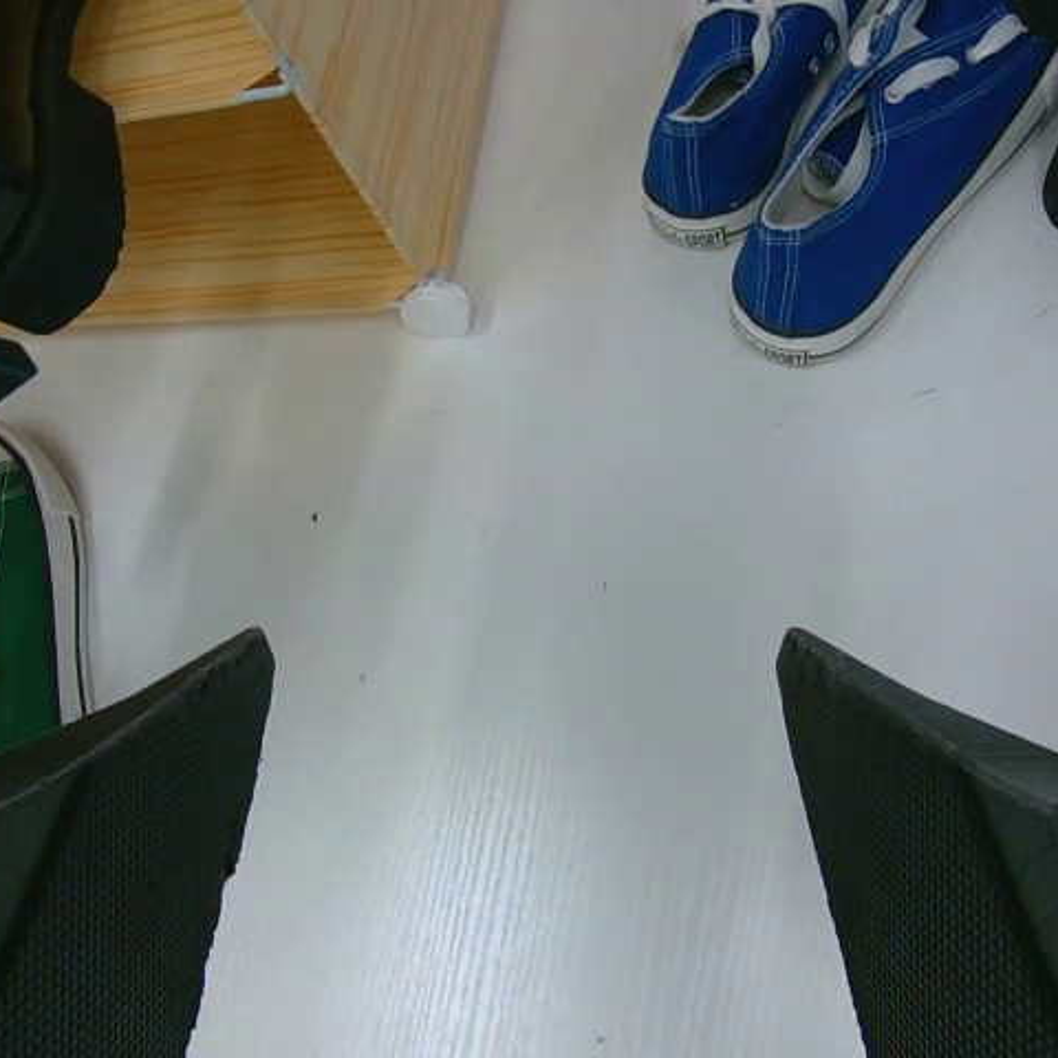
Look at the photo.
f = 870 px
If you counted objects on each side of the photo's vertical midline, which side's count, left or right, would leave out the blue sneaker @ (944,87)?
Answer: left
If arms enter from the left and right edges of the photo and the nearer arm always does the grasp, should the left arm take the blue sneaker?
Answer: no
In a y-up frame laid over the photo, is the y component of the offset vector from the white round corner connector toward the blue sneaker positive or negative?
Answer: positive
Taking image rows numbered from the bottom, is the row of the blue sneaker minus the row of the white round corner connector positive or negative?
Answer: positive
